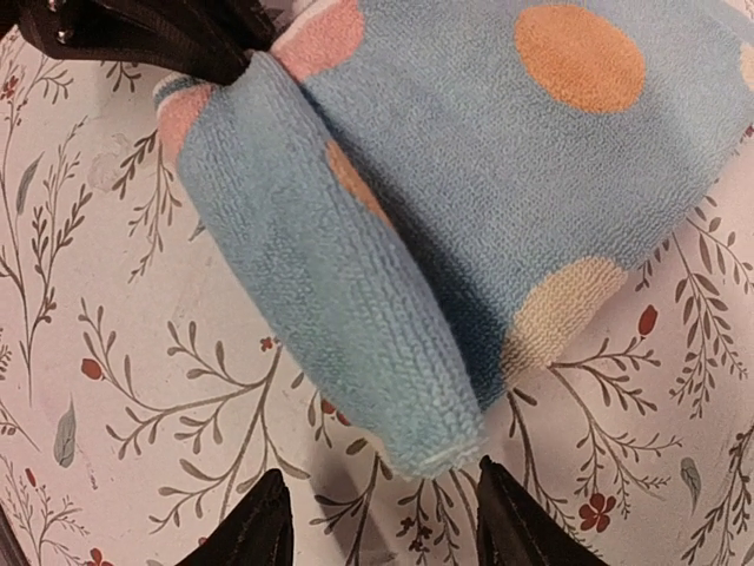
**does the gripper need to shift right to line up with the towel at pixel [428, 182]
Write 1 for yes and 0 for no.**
1

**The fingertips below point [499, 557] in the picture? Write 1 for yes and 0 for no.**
0

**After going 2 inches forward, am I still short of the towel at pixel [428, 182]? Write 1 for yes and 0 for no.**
0

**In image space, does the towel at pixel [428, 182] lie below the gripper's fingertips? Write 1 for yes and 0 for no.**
0

